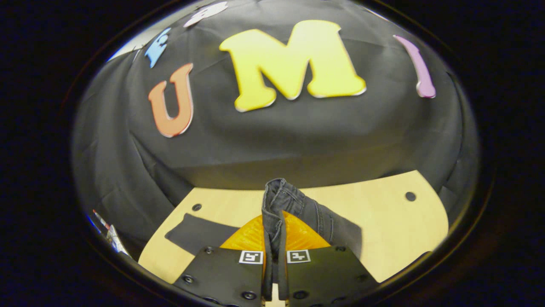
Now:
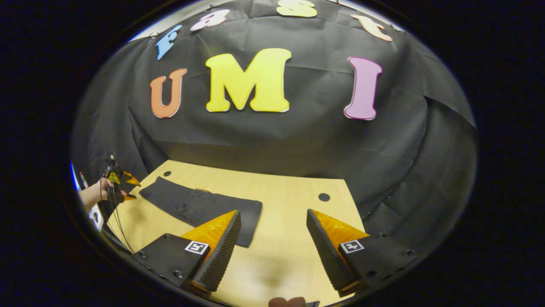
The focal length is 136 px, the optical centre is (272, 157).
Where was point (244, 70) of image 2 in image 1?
[285, 43]
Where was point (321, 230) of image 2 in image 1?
on the gripper
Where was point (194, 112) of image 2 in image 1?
[217, 117]
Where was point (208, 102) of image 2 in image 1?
[237, 97]
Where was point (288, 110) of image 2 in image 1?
[366, 91]
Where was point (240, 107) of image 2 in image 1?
[293, 95]
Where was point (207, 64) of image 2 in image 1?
[222, 47]
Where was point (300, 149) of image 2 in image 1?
[381, 144]
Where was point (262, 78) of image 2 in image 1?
[317, 50]
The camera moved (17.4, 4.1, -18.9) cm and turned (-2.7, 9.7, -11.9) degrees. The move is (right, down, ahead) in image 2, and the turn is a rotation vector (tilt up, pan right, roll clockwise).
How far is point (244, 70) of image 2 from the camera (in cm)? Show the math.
In image 1: (285, 43)
Lens distortion: too large to triangulate
Depth by eye ≈ 42.5 cm
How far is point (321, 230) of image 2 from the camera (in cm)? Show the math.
In image 1: it moves with the camera, so can't triangulate
Depth by eye ≈ 9.8 cm
